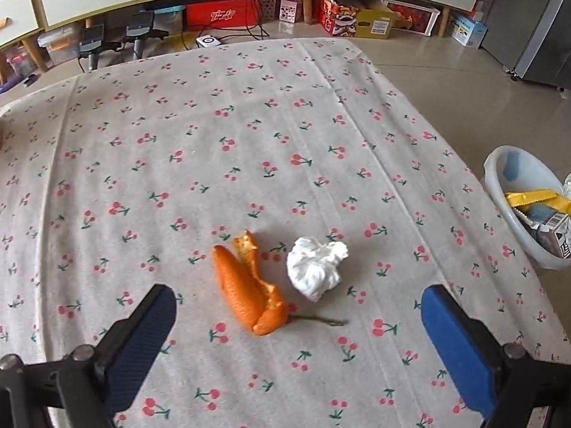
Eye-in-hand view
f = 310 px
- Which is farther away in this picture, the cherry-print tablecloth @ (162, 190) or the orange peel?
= cherry-print tablecloth
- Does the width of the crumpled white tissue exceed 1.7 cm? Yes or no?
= Yes.
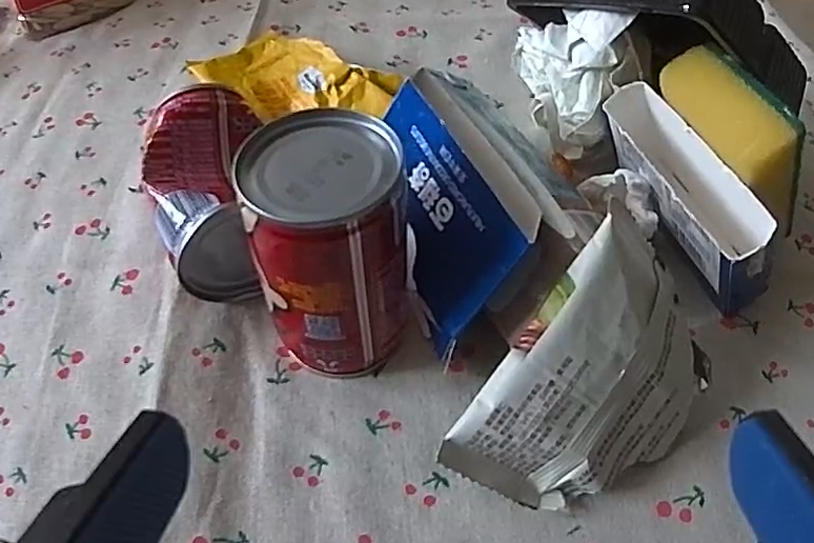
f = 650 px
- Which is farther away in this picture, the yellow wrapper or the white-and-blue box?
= yellow wrapper
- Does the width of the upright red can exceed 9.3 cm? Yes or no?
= No.
